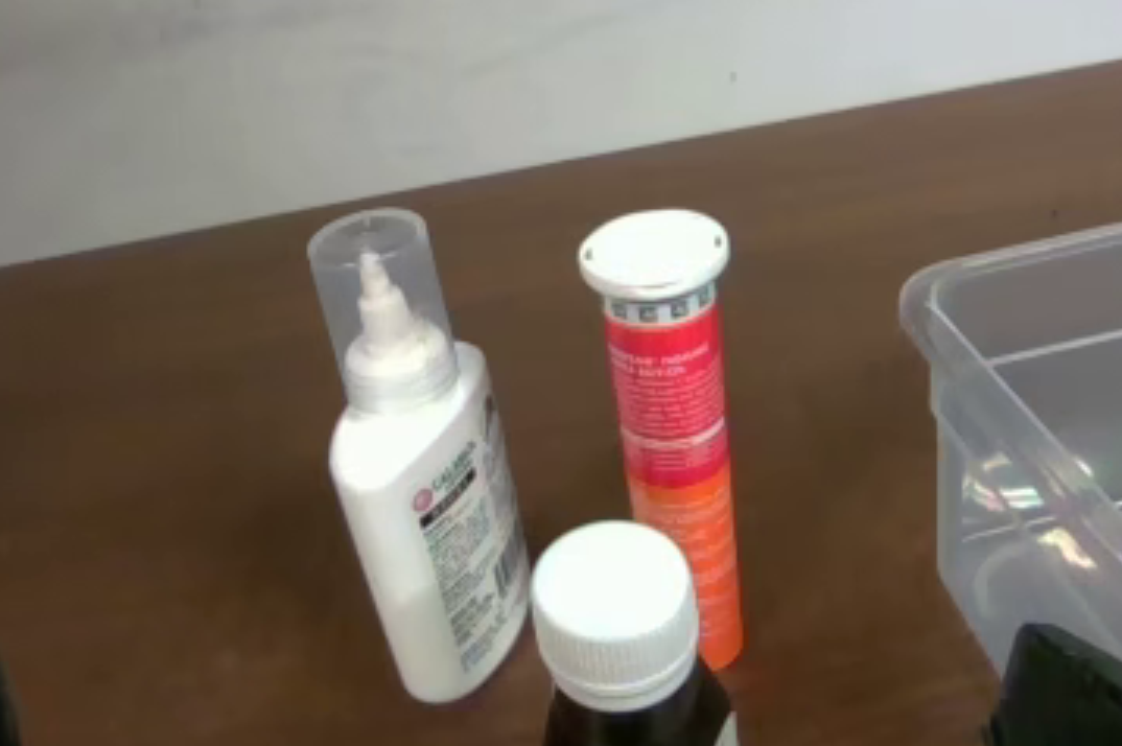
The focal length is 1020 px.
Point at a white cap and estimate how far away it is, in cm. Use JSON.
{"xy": [612, 578], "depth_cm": 18.3}
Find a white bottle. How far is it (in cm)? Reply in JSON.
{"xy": [418, 446], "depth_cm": 25.3}
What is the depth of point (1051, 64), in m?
0.611
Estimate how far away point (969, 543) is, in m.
0.276
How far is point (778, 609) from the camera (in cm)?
30.9
